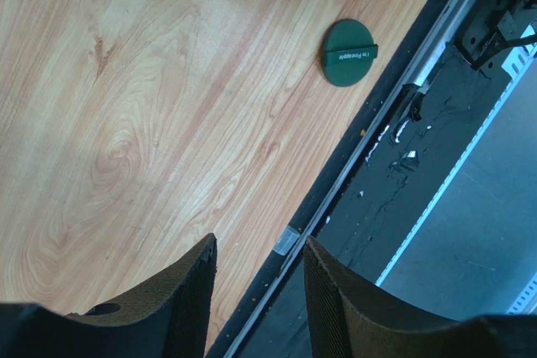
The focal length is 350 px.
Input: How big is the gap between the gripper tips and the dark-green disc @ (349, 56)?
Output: roughly 8.1 in
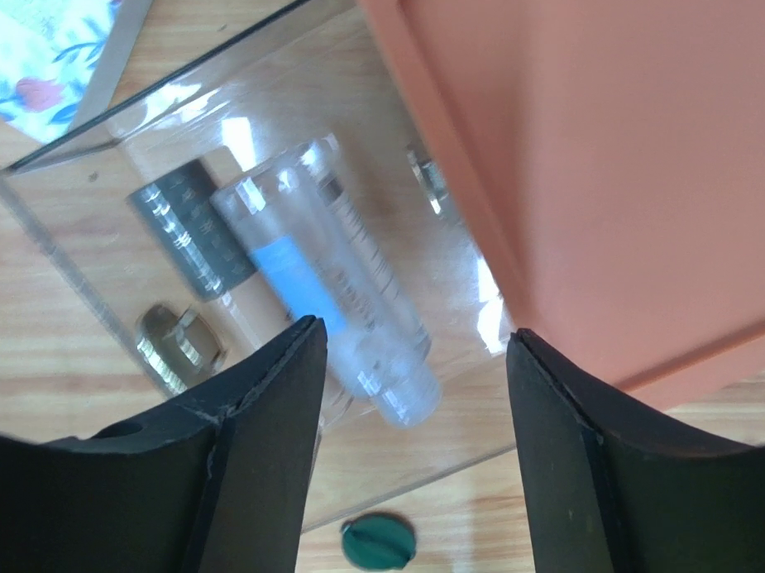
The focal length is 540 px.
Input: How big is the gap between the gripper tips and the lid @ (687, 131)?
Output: roughly 3.7 in
